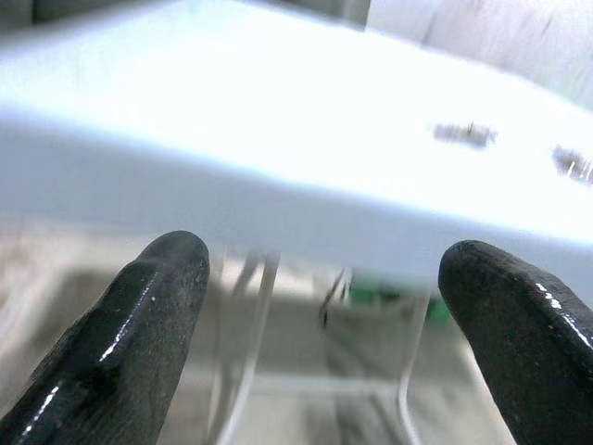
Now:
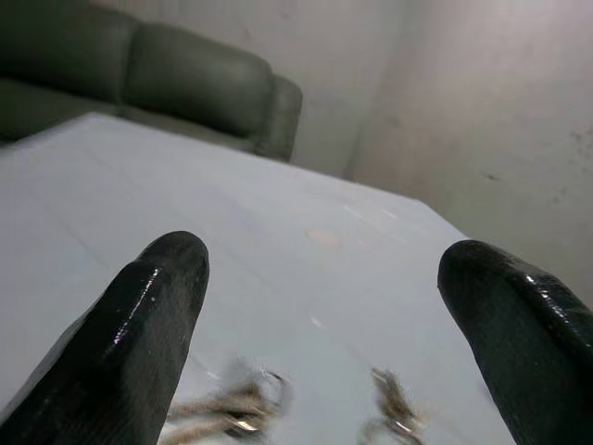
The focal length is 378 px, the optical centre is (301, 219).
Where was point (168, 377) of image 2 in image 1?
on the gripper
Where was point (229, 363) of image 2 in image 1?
[429, 127]
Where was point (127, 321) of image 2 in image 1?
on the gripper
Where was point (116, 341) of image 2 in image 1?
on the gripper
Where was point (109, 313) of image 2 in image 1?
on the gripper
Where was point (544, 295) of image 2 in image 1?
on the gripper
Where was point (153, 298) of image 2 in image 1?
on the gripper
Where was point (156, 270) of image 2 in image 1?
on the gripper
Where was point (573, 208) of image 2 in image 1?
out of view
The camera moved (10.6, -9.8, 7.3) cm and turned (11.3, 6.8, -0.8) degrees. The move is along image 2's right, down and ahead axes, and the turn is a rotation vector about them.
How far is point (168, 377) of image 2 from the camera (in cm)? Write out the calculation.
Same point in image 1: it moves with the camera, so can't triangulate
Depth ≈ 7.6 cm
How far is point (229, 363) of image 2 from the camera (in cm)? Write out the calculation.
Same point in image 1: (429, 127)
Lens distortion: small
Corrected for the turn = (429, 127) rotated by (-11.3, -6.8, 0.8) degrees = (379, 206)
Disparity in y = 206 − 363 = -157 px
Pixels from centre = 206 − 219 = -13 px
Depth = (focal length × move down − pixels from centre × move ahead) ÷ disparity = (378 × (-9.8) − (-13) × 7.3) ÷ (-157) = (-3704.4 − (-94.9)) ÷ (-157) = -3609.5 ÷ (-157) = 23.0 cm
